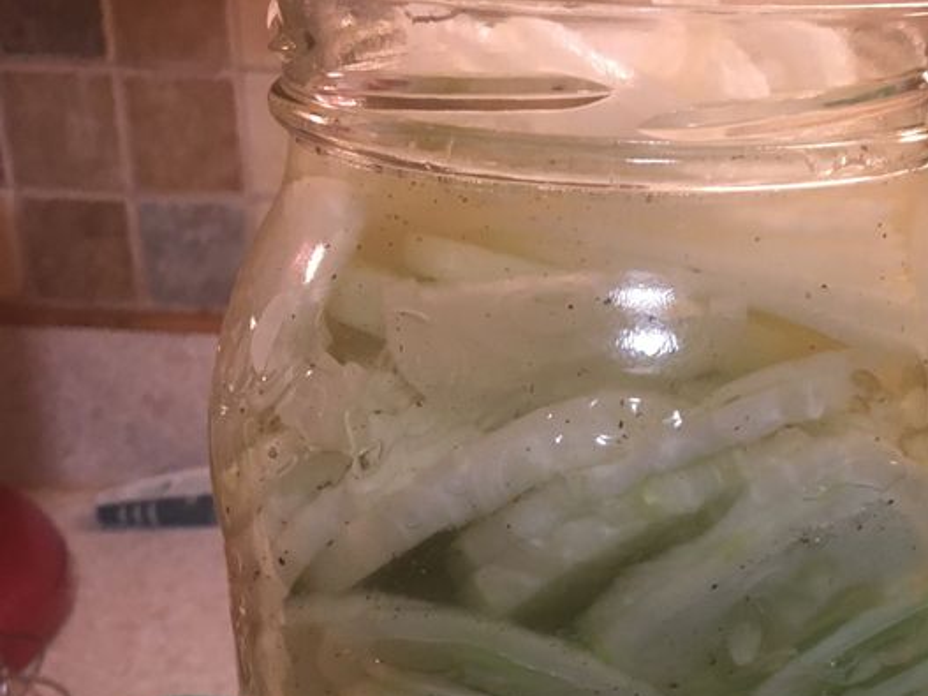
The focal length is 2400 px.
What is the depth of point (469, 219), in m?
0.341
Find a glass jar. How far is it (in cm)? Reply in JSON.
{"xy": [604, 661], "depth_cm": 34.2}
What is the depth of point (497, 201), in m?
0.339
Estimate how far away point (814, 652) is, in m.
0.351
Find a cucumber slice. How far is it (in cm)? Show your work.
Position in the image: (467, 478)
Edge pixels: (284, 555), (664, 397)
Span in the image = sqrt((664 - 284)^2 + (555 - 397)^2) = 412 px
Actual span: about 5.8 cm
Depth = focal length * actual span / span in the image = 2400 * 5.8 / 412 = 33.8 cm
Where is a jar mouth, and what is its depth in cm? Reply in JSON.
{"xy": [615, 57], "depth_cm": 34.7}
